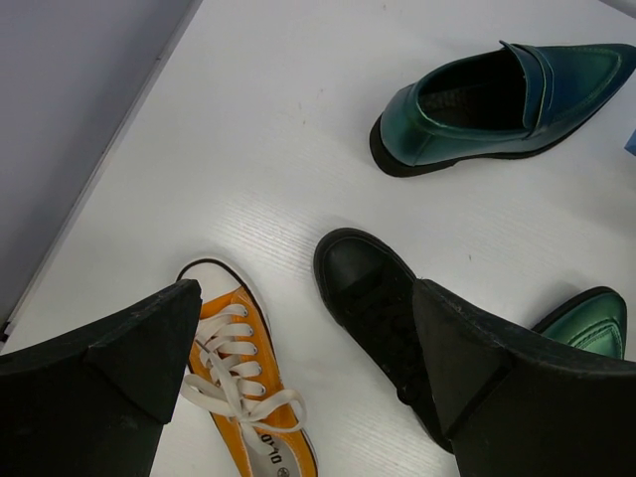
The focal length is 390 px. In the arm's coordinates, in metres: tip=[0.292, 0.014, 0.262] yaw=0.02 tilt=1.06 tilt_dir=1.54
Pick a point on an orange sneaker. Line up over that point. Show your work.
Orange sneaker: at (235, 383)
Going straight down, the gripper lands at: (294, 300)
Offset right in the picture ≈ -0.048 m
Offset up in the picture ≈ -0.067 m
Picture right, in the arm's axes = (cos(yaw), sin(yaw)) = (cos(0.02), sin(0.02)) = (1.000, 0.020)
Picture up, in the arm's axes = (-sin(yaw), cos(yaw)) = (-0.020, 1.000)
Move = offset right · picture right + offset up · picture up = -0.048 · (1.000, 0.020) + (-0.067) · (-0.020, 1.000) = (-0.047, -0.068) m
Goal = tip + move = (0.292, 0.014) + (-0.047, -0.068) = (0.245, -0.054) m
Distance to move = √((-0.047)² + (-0.068)²) = 0.083 m
Lined up already (within 0.02 m)? 0.083 ≥ 0.02, so no
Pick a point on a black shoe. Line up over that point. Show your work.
Black shoe: at (365, 282)
Going straight down, the gripper lands at: (294, 300)
Offset right in the picture ≈ 0.063 m
Offset up in the picture ≈ 0.015 m
Picture right, in the arm's axes = (cos(yaw), sin(yaw)) = (cos(0.02), sin(0.02)) = (1.000, 0.020)
Picture up, in the arm's axes = (-sin(yaw), cos(yaw)) = (-0.020, 1.000)
Move = offset right · picture right + offset up · picture up = 0.063 · (1.000, 0.020) + 0.015 · (-0.020, 1.000) = (0.063, 0.016) m
Goal = tip + move = (0.292, 0.014) + (0.063, 0.016) = (0.355, 0.030) m
Distance to move = √(0.063² + 0.016²) = 0.065 m
Lined up already (within 0.02 m)? 0.065 ≥ 0.02, so no
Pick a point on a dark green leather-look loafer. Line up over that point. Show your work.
Dark green leather-look loafer: at (509, 103)
Going straight down, the gripper lands at: (294, 300)
Offset right in the picture ≈ 0.205 m
Offset up in the picture ≈ 0.184 m
Picture right, in the arm's axes = (cos(yaw), sin(yaw)) = (cos(0.02), sin(0.02)) = (1.000, 0.020)
Picture up, in the arm's axes = (-sin(yaw), cos(yaw)) = (-0.020, 1.000)
Move = offset right · picture right + offset up · picture up = 0.205 · (1.000, 0.020) + 0.184 · (-0.020, 1.000) = (0.201, 0.188) m
Goal = tip + move = (0.292, 0.014) + (0.201, 0.188) = (0.493, 0.202) m
Distance to move = √(0.201² + 0.188²) = 0.275 m
Lined up already (within 0.02 m)? 0.275 ≥ 0.02, so no
